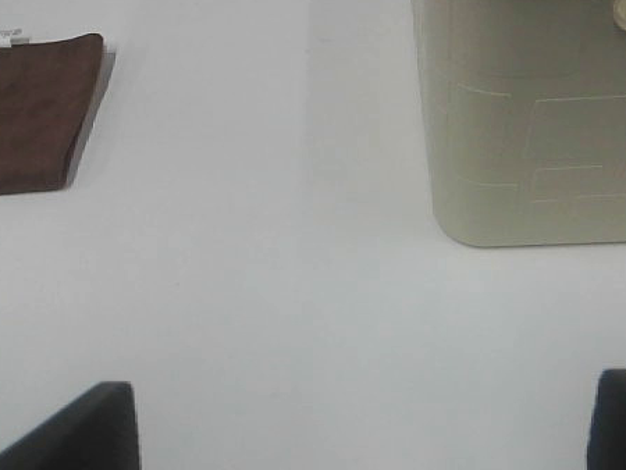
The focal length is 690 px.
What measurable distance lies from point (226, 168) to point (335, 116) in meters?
0.096

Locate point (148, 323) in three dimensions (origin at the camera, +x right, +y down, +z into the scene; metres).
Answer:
(-0.099, 0.053, 0.426)

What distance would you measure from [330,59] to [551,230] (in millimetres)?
255

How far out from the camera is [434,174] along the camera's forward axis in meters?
0.421

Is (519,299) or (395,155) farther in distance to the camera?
(395,155)

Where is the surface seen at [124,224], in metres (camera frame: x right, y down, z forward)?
(-0.127, -0.007, 0.480)

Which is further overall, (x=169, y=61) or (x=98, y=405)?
(x=169, y=61)

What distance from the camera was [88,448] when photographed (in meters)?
0.100

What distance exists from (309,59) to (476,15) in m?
0.297

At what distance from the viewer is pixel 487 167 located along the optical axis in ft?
1.226

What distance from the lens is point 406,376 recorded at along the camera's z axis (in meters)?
0.388

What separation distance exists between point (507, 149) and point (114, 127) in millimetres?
316

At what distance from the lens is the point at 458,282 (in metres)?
0.426

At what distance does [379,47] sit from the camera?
1.923ft

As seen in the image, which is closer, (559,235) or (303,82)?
(559,235)

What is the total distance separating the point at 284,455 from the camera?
1.196ft

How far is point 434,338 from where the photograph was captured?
1.317 feet

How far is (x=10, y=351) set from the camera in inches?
16.62

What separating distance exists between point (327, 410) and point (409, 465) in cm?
5.3

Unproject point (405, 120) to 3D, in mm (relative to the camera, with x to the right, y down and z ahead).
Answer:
(70, -87, 526)

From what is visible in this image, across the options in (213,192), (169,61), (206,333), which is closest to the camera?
(206,333)

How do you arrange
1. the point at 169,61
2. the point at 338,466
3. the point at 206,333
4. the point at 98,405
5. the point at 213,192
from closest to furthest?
the point at 98,405 < the point at 338,466 < the point at 206,333 < the point at 213,192 < the point at 169,61

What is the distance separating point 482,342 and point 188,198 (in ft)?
0.738
